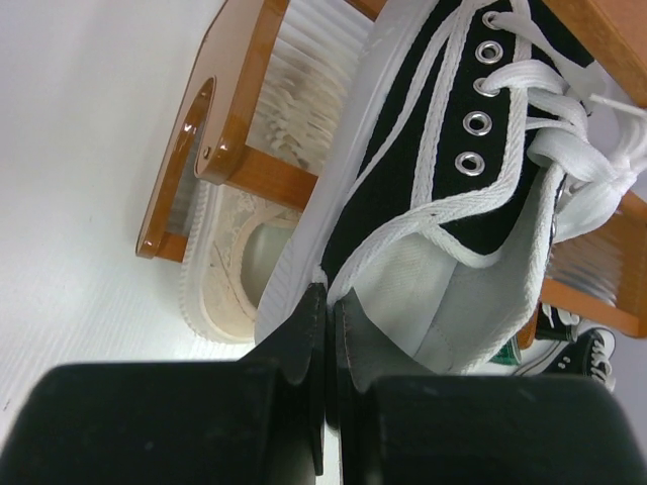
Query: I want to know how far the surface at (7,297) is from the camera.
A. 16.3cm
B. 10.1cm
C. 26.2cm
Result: C
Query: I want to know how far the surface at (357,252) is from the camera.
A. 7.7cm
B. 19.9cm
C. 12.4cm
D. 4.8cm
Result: C
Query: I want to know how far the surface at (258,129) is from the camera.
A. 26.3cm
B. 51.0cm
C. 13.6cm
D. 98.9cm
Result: A
